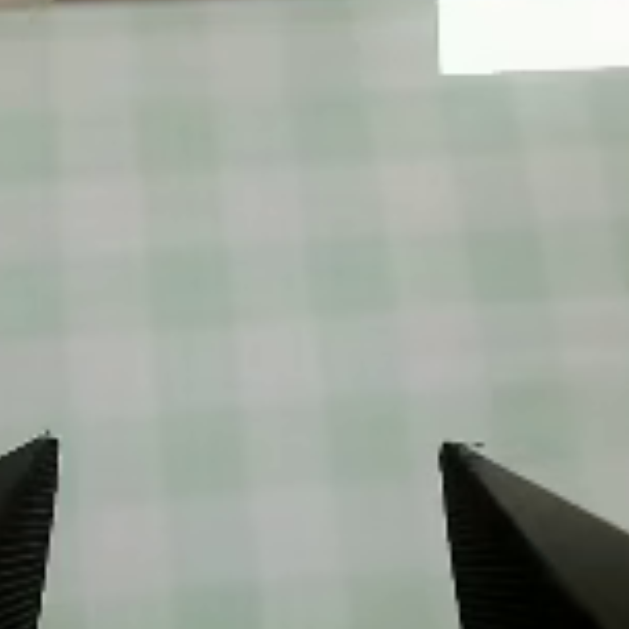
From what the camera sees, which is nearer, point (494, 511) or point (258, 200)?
point (494, 511)

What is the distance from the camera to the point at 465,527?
0.380ft

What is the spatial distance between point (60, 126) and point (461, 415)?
0.778 ft

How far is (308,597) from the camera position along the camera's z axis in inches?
17.09

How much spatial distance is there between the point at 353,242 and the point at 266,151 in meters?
0.063

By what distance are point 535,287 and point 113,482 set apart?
0.220 meters

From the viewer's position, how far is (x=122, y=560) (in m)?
0.429

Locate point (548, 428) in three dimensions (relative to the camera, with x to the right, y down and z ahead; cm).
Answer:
(10.9, 5.3, 46.8)

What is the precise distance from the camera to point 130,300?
0.461 metres

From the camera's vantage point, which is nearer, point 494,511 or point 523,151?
point 494,511

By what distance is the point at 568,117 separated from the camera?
51.5 cm

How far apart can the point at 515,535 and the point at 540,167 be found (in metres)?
0.428

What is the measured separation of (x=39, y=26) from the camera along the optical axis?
49.7 cm

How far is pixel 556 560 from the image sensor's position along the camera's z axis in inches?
3.56

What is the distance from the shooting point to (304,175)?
489mm

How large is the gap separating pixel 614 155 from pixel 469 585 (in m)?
0.434

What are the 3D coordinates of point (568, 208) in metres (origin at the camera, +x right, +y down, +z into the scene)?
(0.126, -0.052, 0.501)

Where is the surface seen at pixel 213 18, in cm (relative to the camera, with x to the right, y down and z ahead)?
(-5.2, -15.2, 50.9)

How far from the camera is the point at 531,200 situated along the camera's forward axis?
499 millimetres

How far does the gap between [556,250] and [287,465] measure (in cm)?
17.0

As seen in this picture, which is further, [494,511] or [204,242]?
[204,242]
